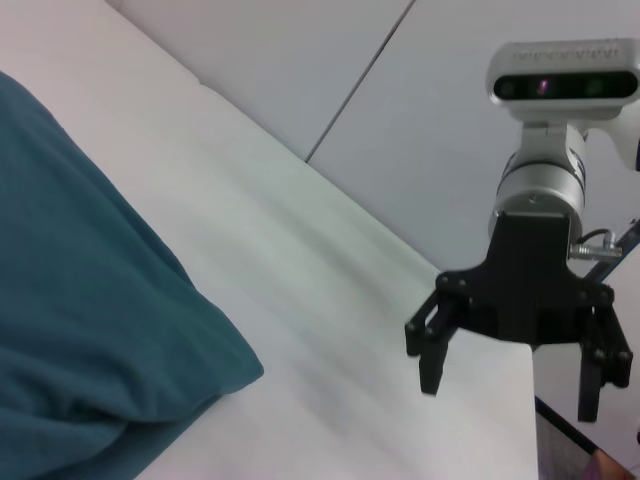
Q1. How far does the camera sit from point (95, 125), in centimeters?
A1. 52 cm

Q2. Depth to point (478, 300), please. (in centimeters)
A2. 36 cm

Q3. Next, the distance between point (291, 381) and point (264, 293). (in centimeters)
A3. 9 cm

Q4. Can you tell how far point (291, 381) is from the camera, in centimeters?
A4. 38 cm

Q5. How far back from the lens is point (264, 293), in centimeters?
A5. 45 cm

Q6. How much further away from here is point (502, 167) than point (84, 88), in centimeters?
A6. 22 cm

